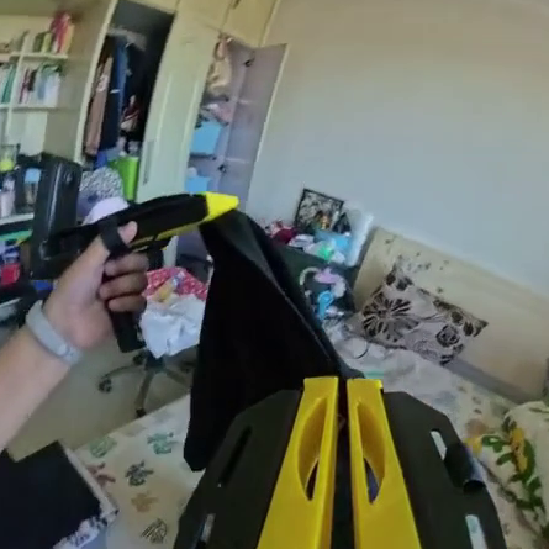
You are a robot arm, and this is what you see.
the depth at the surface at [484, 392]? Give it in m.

1.736 m

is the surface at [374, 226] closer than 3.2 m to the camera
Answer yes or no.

Yes

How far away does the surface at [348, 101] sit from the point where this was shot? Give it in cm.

248.9 cm

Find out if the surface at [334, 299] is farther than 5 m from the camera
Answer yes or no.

No

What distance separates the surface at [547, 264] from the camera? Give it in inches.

67.8 in

